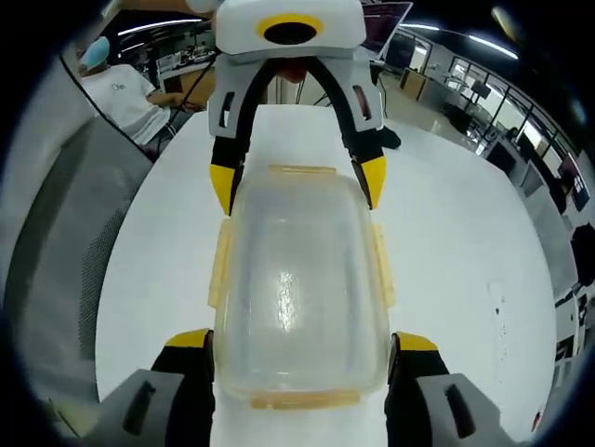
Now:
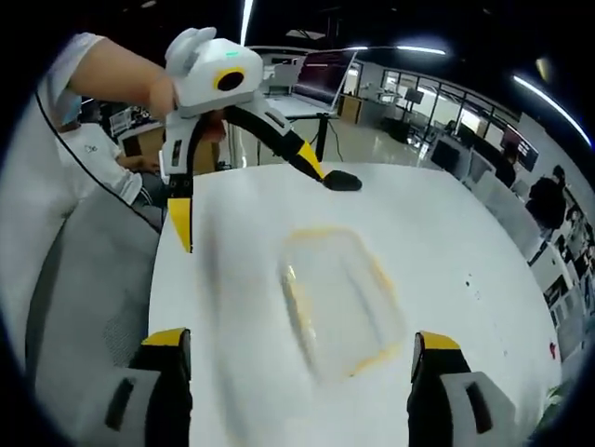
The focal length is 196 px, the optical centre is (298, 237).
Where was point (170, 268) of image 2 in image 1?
[147, 200]
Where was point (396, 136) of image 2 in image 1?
[456, 124]
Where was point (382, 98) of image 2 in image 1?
[448, 82]
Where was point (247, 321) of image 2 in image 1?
[193, 275]
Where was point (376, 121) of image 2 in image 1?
[438, 104]
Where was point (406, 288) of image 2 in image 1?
[420, 294]
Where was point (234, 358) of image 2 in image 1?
[166, 315]
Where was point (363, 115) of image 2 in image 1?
[425, 94]
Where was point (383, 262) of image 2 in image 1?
[401, 247]
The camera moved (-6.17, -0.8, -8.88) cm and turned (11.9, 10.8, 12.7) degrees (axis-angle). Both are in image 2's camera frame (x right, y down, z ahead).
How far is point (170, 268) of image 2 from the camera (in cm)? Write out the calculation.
In image 1: (147, 200)
Lens distortion: too large to triangulate
Depth by eye ≈ 27.5 cm
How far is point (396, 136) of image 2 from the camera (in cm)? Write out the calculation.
In image 1: (456, 124)
Lens distortion: too large to triangulate
Depth by eye ≈ 402.2 cm
